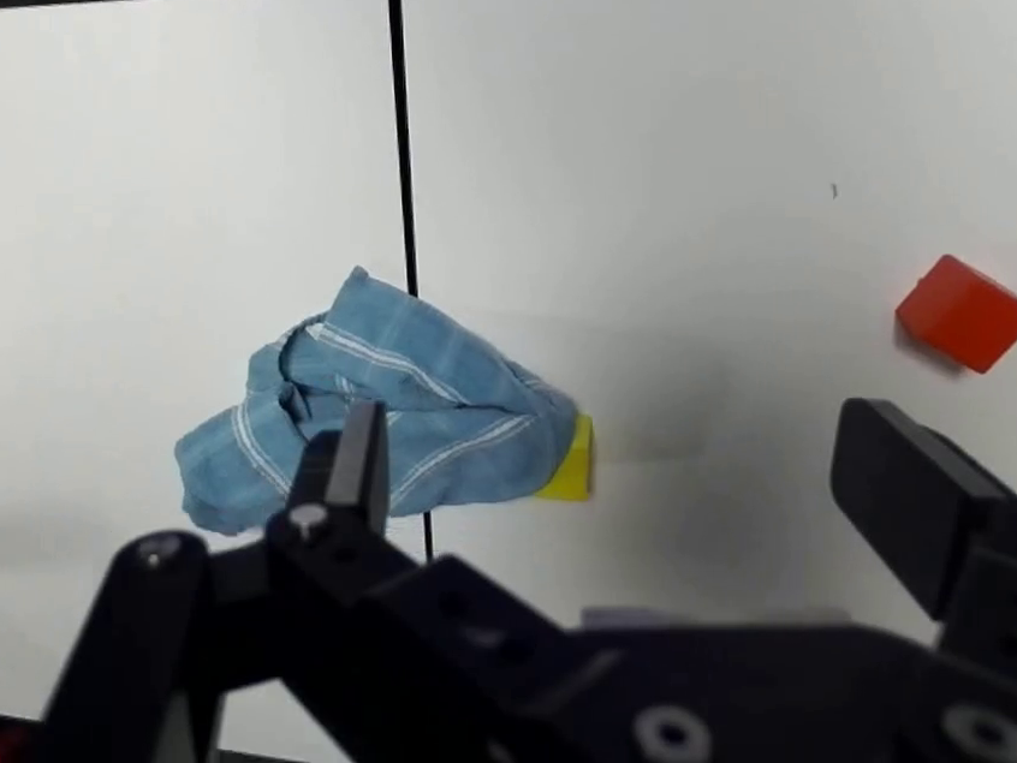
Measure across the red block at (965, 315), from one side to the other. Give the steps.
Physical span: about 5.8 cm
Opposite edges: (937, 358), (991, 277)
Apparent span = sqrt((991 - 937)^2 + (358 - 277)^2) = 97 px
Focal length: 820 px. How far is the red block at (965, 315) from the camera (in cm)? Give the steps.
Distance from the camera = focal length * physical span / apparent span = 820 * 5.8 / 97 = 49.0 cm
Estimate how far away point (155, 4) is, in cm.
59.6
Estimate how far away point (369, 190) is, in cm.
61.2
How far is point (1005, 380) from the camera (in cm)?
56.6
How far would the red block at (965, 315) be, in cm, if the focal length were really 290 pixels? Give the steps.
Distance from the camera = focal length * physical span / apparent span = 290 * 5.8 / 97 = 17.3 cm
